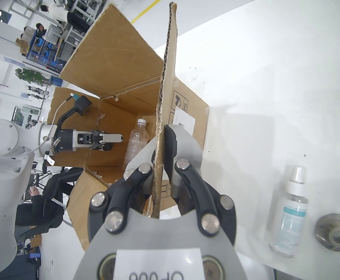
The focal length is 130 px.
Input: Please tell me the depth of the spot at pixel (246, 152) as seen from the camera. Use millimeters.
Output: 258 millimeters
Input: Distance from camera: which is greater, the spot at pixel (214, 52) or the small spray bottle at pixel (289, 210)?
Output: the spot at pixel (214, 52)
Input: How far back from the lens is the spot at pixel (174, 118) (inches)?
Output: 8.4 inches
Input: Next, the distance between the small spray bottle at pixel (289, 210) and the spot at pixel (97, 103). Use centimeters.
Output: 52.4 centimeters
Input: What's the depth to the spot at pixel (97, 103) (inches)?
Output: 16.1 inches
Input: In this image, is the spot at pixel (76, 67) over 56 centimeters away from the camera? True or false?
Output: false
